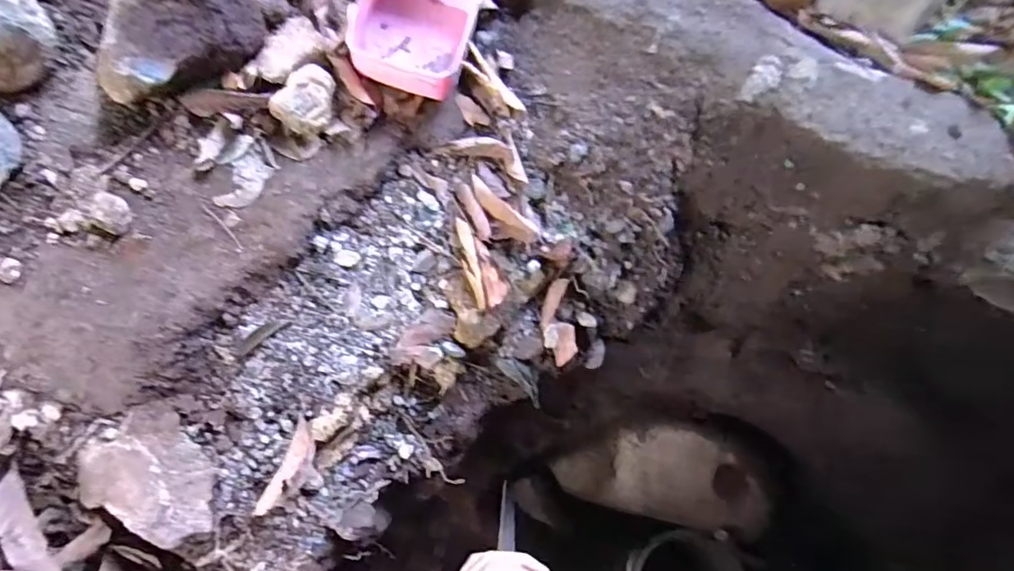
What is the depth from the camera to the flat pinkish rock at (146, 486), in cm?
49.2
